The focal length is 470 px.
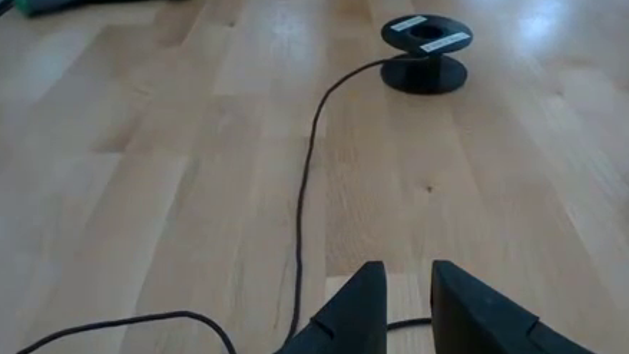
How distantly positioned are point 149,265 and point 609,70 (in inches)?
14.11

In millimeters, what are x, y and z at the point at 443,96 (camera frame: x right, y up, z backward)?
(95, 59, -338)

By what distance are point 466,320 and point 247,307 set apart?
0.150m

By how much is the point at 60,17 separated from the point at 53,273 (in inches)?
13.93

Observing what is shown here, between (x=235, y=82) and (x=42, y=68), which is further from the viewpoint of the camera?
(x=42, y=68)

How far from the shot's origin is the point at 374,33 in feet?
1.409

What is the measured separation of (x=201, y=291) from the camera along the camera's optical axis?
0.220 m

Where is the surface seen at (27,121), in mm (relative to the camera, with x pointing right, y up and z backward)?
(-198, 38, -349)

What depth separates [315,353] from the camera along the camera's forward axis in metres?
0.063

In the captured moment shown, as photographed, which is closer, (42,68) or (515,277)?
(515,277)

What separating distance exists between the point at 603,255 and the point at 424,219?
0.089 meters

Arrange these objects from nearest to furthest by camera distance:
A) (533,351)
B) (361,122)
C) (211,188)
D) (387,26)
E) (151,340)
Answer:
1. (533,351)
2. (151,340)
3. (211,188)
4. (361,122)
5. (387,26)

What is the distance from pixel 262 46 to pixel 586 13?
0.313 metres

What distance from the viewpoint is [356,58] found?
1.290 feet

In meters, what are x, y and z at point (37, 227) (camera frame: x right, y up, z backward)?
(-0.146, -0.027, -0.262)

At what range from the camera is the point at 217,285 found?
0.221 metres

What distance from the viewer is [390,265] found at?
22.1cm

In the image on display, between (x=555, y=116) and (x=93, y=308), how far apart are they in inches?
11.68

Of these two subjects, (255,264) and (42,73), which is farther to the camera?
(42,73)

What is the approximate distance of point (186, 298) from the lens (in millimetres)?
217

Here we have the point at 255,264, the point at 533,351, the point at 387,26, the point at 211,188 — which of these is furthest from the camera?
the point at 387,26

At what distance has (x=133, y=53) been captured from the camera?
424mm

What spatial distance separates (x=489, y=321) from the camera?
0.071 meters
